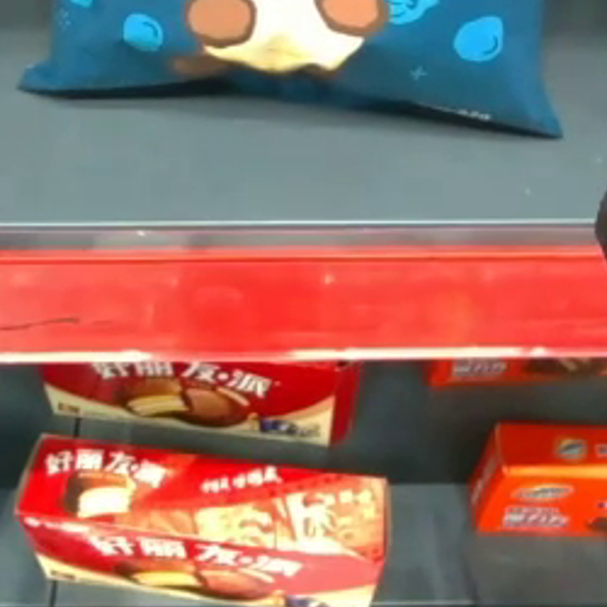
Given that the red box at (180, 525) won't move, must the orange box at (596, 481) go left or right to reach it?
Left.
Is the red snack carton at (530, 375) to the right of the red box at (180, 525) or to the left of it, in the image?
Right.
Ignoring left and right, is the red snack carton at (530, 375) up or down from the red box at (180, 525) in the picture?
Up.
